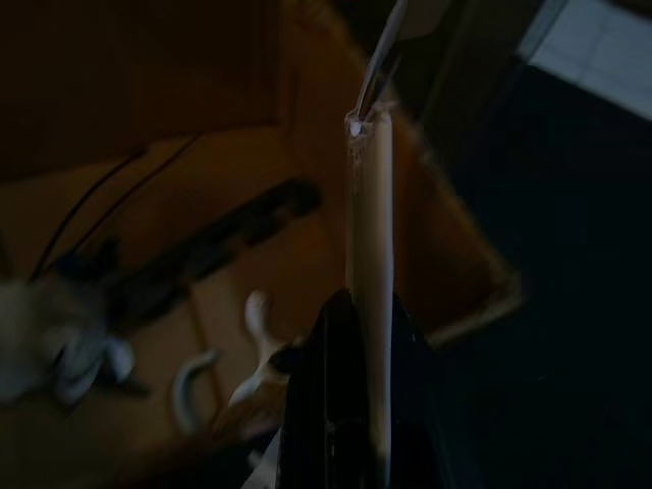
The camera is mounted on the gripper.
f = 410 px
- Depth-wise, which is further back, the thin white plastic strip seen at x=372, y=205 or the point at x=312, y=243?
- the point at x=312, y=243
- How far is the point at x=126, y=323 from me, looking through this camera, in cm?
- about 29.2 centimetres
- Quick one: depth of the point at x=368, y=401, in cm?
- about 6.5 centimetres
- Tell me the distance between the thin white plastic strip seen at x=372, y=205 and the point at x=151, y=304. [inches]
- about 10.6 inches
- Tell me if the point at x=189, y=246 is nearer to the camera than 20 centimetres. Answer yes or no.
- no
